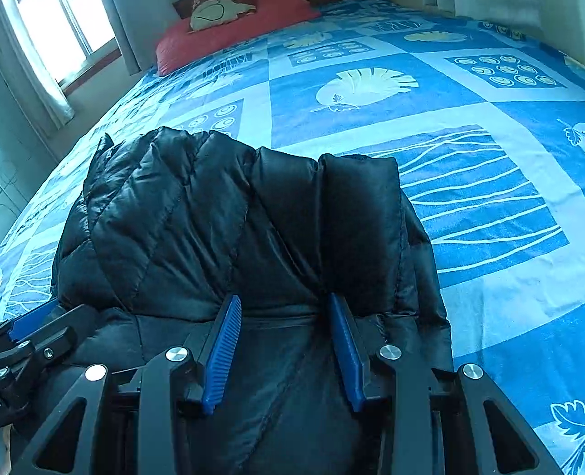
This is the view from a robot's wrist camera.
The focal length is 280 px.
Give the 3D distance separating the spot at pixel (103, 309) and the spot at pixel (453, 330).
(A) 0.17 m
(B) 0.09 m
A

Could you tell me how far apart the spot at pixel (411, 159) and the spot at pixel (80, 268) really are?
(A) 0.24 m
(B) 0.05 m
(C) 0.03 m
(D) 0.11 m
A

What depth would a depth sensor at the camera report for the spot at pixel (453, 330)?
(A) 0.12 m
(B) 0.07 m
A

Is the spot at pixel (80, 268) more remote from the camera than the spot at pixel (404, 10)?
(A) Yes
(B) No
B

